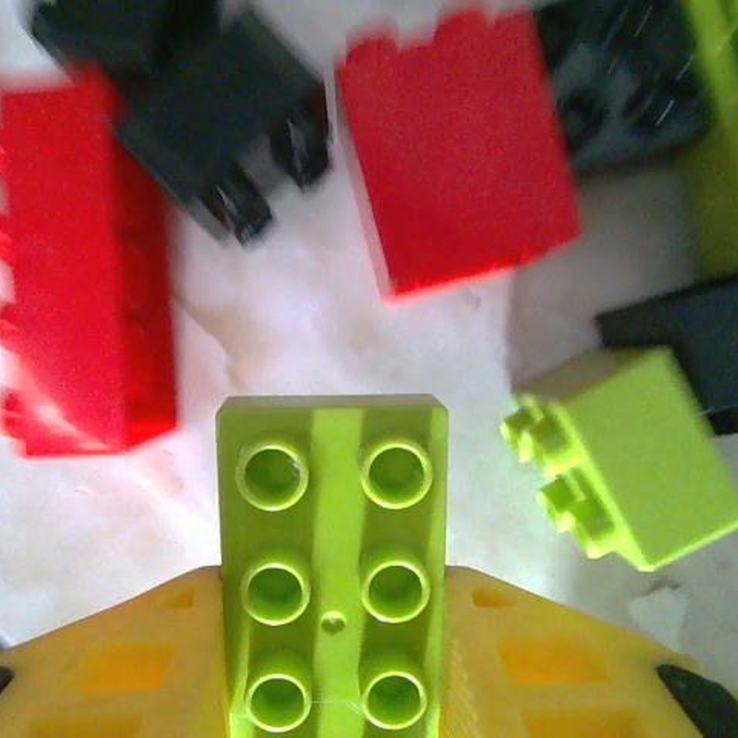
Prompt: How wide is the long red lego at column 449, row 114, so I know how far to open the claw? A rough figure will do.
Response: 3 cm

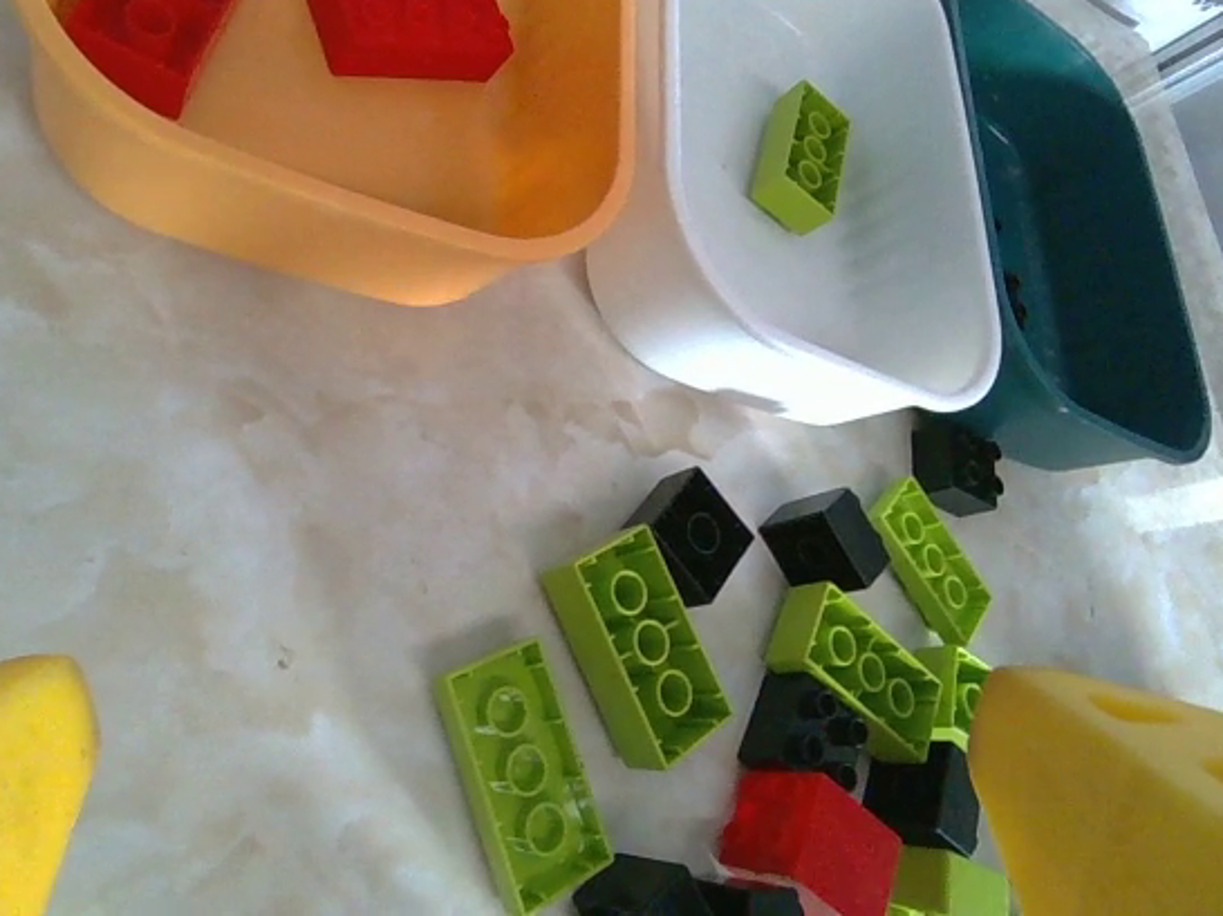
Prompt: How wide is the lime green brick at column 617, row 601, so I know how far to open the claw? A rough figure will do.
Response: 4 cm

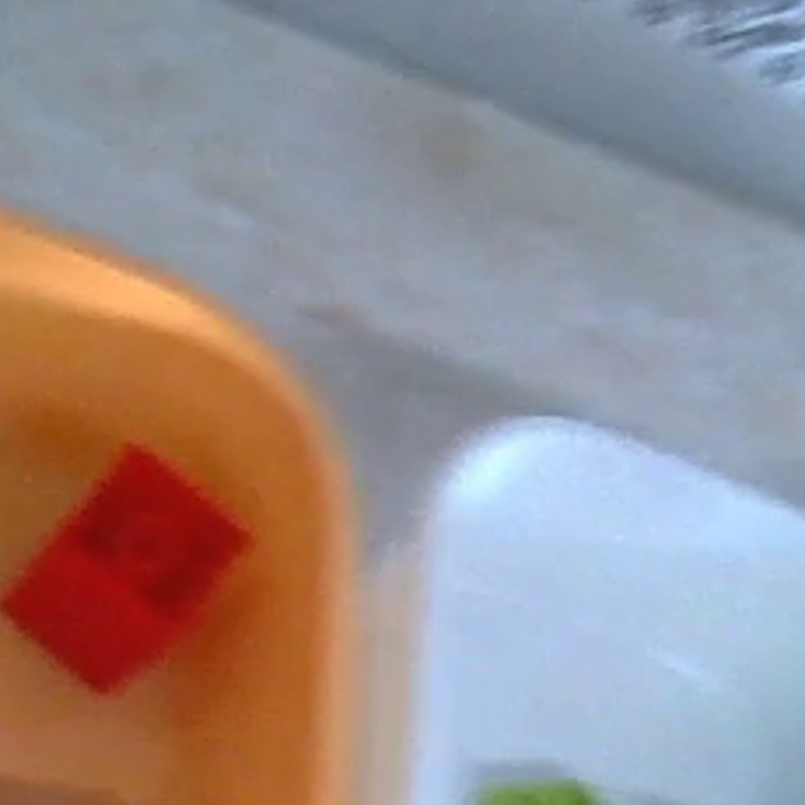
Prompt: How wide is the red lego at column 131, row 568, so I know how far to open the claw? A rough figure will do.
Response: 3 cm

